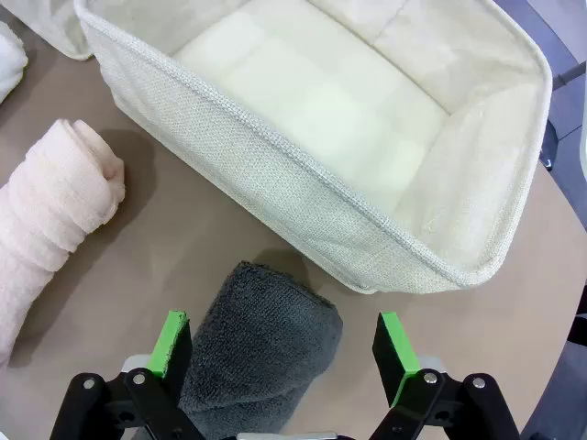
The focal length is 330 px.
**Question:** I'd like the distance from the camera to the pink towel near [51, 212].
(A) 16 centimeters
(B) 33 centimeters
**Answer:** (A)

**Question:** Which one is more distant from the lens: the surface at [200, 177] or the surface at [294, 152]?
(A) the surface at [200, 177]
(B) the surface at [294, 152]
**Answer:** (A)

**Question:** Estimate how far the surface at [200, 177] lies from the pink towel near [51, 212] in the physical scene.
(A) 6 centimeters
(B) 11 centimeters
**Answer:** (B)

